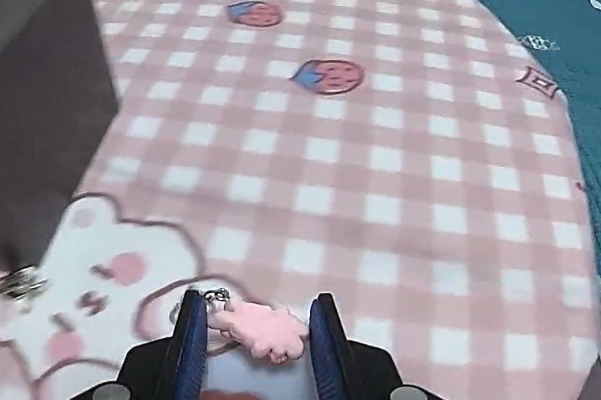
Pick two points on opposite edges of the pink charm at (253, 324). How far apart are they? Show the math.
True size ~ 1.3 cm
Edge pixels: (247, 349), (260, 303)
Size in the image = sqrt((260 - 247)**2 + (349 - 303)**2) = 48 px
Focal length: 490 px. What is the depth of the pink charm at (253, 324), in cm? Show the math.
Depth = focal length * true size / size in the image = 490 * 1.3 / 48 = 13.3 cm
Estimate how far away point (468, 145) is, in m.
0.18
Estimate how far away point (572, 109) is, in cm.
61.9
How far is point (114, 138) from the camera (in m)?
0.19
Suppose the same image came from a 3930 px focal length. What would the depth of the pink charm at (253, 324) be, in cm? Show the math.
Depth = focal length * true size / size in the image = 3930 * 1.3 / 48 = 106.4 cm
